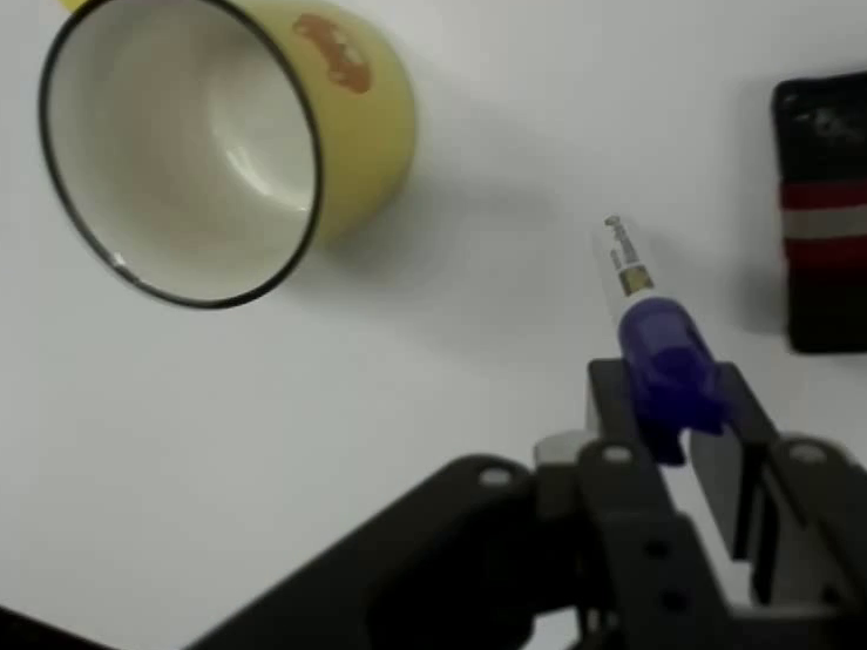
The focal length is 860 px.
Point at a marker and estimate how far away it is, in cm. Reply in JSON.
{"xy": [672, 366], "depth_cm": 15.6}
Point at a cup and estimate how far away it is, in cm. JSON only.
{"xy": [229, 100], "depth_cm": 31.0}
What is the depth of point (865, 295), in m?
0.269
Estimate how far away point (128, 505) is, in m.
0.437
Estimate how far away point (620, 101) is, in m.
0.299
